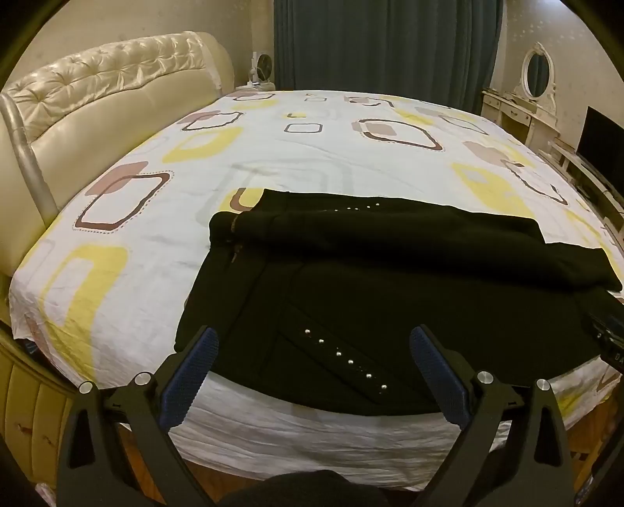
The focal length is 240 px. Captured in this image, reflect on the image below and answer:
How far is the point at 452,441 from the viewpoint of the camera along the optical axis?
0.133 meters

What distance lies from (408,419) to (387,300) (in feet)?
0.366

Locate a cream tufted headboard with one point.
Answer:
[109,90]

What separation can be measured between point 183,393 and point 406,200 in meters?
0.357

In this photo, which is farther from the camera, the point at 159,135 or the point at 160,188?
the point at 159,135

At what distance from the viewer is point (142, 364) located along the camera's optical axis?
0.179 m

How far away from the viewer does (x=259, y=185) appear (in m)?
0.395

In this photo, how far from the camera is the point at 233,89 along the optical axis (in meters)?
1.345

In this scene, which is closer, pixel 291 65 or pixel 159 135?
pixel 159 135

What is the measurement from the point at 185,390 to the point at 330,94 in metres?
1.519

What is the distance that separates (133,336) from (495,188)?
27.61 inches

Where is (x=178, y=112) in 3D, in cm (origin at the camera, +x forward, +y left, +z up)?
(87.8, 67.0, 72.7)

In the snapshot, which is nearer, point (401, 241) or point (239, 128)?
point (401, 241)

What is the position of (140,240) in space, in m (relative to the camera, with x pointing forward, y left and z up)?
(0.303, 0.273, 0.030)

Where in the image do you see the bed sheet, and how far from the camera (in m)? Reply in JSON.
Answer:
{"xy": [272, 155], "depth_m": 0.484}

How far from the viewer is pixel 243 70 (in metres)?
1.868

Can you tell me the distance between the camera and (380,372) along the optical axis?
173mm

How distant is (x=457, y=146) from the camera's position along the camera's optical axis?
1.942ft

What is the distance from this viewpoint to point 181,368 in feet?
0.232
